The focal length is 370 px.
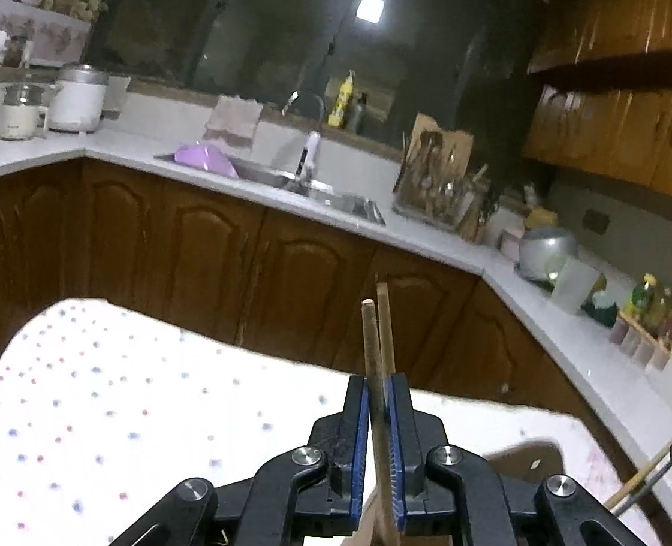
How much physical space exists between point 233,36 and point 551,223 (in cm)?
173.8

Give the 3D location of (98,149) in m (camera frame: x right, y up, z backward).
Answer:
(-0.825, 0.428, -1.029)

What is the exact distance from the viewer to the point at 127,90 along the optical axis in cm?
141.8

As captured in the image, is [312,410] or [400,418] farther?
[312,410]

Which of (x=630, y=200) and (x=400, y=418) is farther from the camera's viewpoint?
(x=630, y=200)

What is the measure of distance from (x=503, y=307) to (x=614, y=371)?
0.37 m

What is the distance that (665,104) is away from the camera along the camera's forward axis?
69.1cm

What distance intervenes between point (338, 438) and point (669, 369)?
0.96 meters

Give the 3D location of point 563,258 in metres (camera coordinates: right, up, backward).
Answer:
(0.745, 0.056, -1.052)

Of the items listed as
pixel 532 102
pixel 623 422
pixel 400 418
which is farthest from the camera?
pixel 532 102

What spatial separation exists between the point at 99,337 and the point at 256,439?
21.9 centimetres

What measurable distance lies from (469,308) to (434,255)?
0.712 feet

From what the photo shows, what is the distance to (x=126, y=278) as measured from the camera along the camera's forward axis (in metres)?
1.16

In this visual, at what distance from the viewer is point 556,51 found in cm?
119.5

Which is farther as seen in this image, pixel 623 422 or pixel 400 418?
pixel 623 422

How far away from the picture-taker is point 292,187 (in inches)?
53.35

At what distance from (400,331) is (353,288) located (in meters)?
0.22

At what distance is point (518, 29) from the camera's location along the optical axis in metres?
1.45

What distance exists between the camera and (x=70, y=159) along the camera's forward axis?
0.94 m

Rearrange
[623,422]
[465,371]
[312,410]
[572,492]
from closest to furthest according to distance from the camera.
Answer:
[572,492] → [312,410] → [623,422] → [465,371]

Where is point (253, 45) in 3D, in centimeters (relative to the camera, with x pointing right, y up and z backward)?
(-42.4, 110.7, -152.9)

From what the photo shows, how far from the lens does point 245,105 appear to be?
145.3 centimetres

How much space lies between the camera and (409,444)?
0.08 metres
